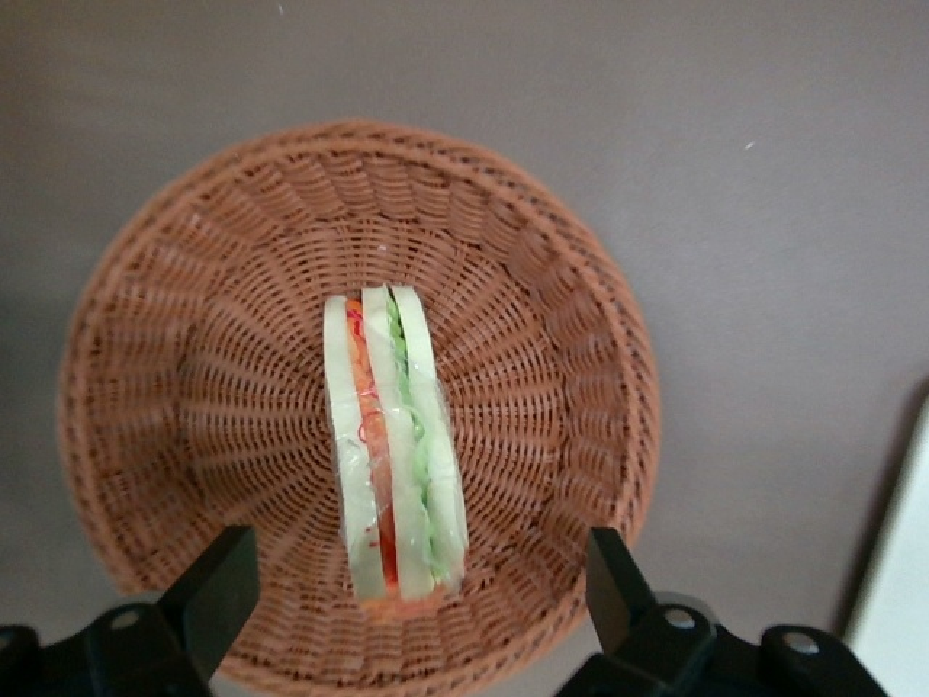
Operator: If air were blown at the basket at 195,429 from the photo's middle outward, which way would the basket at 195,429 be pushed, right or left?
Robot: left
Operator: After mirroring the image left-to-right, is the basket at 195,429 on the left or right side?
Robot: right
